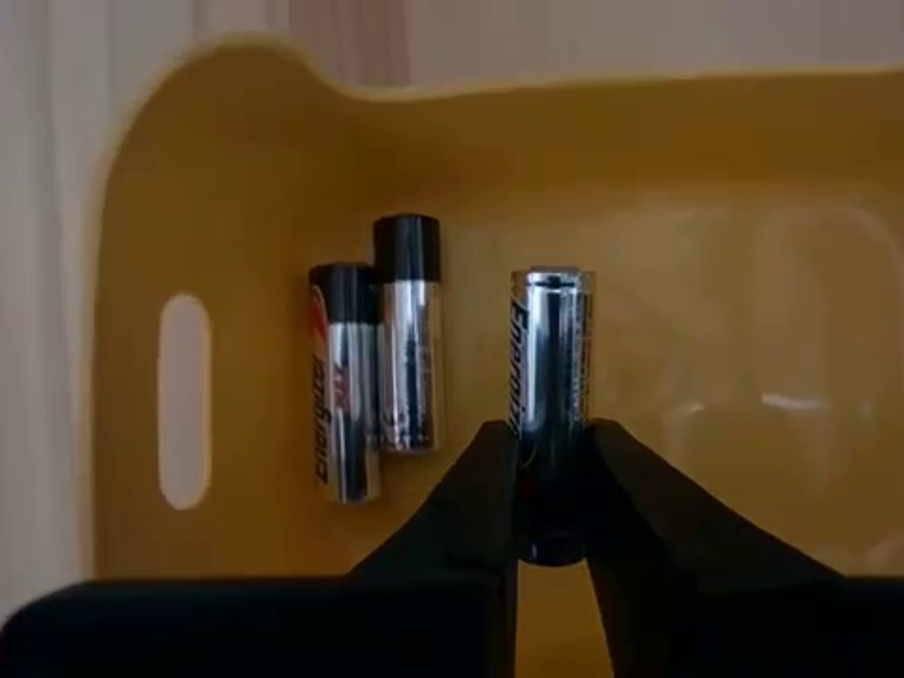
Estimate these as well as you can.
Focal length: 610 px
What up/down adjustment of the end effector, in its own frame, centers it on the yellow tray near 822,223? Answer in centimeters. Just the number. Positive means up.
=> 3.6
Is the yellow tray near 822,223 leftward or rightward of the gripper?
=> right
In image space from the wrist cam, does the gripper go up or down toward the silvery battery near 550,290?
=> up
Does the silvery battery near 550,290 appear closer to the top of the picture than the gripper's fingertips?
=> yes
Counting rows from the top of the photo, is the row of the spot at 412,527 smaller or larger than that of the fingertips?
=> larger
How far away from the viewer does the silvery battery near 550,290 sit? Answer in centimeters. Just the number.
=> 9.9
